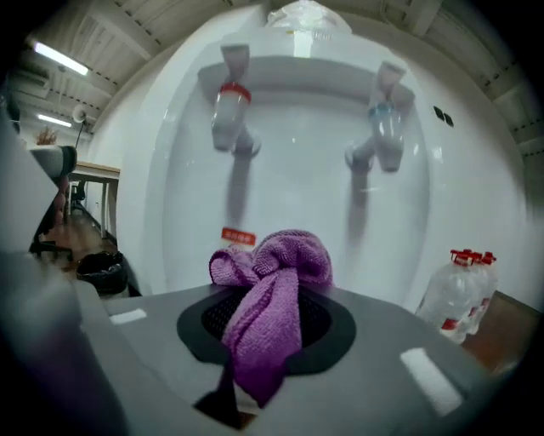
<question>Guess how far the spot at <218, 105> is from the lens.
(a) 6.3 cm (b) 13.8 cm (c) 2.9 cm (d) 30.2 cm</question>
<answer>(a)</answer>
<question>How much larger is the depth of the spot at <251, 248> than that of the red tap at <231, 111>?
(a) 9.2 cm (b) 4.9 cm</question>
<answer>(b)</answer>
<question>What depth would a depth sensor at the camera report for the spot at <216, 286>?
(a) 4.9 cm (b) 7.8 cm</question>
<answer>(b)</answer>
<question>Tell me the distance between the camera and the spot at <321, 135>.
(a) 2.2 cm (b) 4.7 cm (c) 10.3 cm</question>
<answer>(c)</answer>
<question>Estimate how far the red tap at <231, 111> lies from the spot at <218, 105> in the physical scene.</question>
<answer>1.1 cm.</answer>
<question>From this vantage point, how far off is the spot at <255, 180>?
(a) 18.8 cm (b) 11.2 cm</question>
<answer>(b)</answer>
<question>distance from camera to the spot at <254, 220>?
(a) 11.3 cm (b) 7.4 cm</question>
<answer>(a)</answer>
